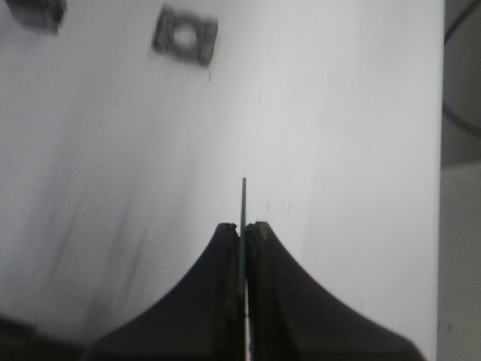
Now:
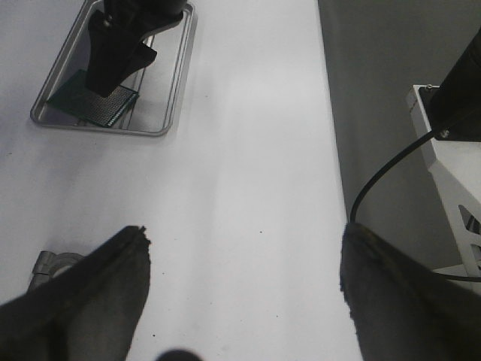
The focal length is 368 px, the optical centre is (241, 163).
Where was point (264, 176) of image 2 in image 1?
out of view
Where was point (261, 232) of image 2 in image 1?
[359, 38]
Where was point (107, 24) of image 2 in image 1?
out of view
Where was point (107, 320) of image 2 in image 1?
on the gripper
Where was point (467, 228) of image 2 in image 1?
out of view
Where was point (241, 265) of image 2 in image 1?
[338, 62]
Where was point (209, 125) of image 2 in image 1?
out of view
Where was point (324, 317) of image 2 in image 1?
[409, 113]
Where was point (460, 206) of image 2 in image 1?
out of view
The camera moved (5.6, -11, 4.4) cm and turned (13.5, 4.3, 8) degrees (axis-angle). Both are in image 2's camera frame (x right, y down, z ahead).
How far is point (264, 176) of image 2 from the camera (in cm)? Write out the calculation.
Same point in image 1: out of view, so can't triangulate
Estimated depth ≈ 37.7 cm
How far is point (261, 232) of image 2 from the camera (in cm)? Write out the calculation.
Same point in image 1: (359, 38)
Lens distortion: small
Corrected for the turn = (359, 38) rotated by (-13.5, -4.3, -8) degrees = (313, 118)
Shift in y = 118 - 232 = -114 px
Pixels from centre = 118 - 163 = -45 px
Depth = (focal length × move down - pixels from centre × move ahead) / shift = (368 × (-11) - (-45) × 4.4) / (-114) = (-4048 - (-198)) / (-114) = -3850 / (-114) = 33.8 cm
